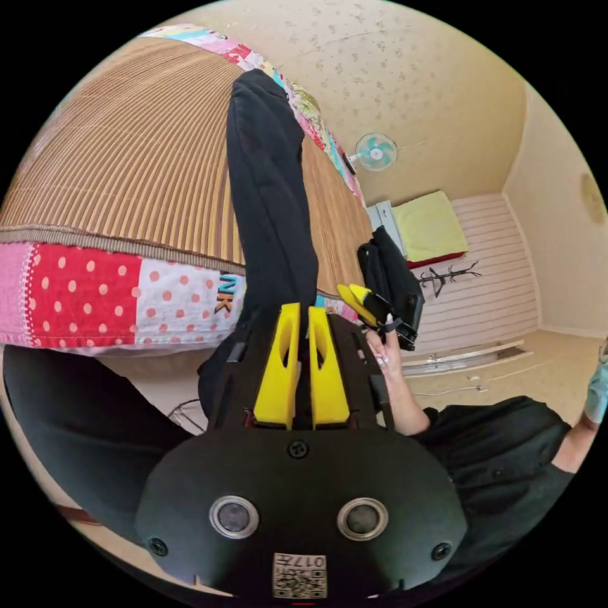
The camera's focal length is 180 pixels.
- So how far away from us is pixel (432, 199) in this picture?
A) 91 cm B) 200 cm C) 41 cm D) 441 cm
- B)
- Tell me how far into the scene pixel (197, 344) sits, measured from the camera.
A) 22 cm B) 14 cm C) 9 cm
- A)
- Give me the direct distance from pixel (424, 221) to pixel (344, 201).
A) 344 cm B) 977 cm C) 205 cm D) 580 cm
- C)
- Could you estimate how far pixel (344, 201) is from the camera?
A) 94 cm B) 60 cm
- A)
